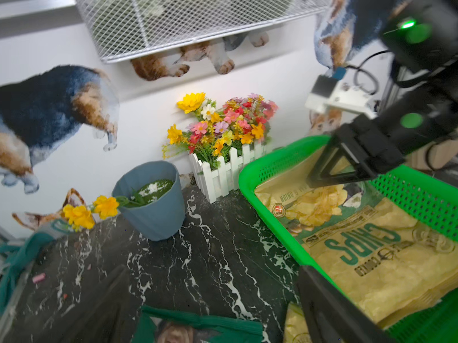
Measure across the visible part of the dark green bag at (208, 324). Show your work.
Physical size ≈ 19.2 cm
Opposite edges: (138, 324), (261, 324)
Apparent size = 261 - 138 = 123 px
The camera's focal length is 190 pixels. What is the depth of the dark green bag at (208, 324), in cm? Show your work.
Depth = focal length * physical size / apparent size = 190 * 19.2 / 123 = 29.7 cm
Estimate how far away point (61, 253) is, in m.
0.450
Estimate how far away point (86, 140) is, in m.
0.426
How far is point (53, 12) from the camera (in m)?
0.317
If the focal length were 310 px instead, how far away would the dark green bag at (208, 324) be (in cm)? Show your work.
Depth = focal length * physical size / apparent size = 310 * 19.2 / 123 = 48.4 cm
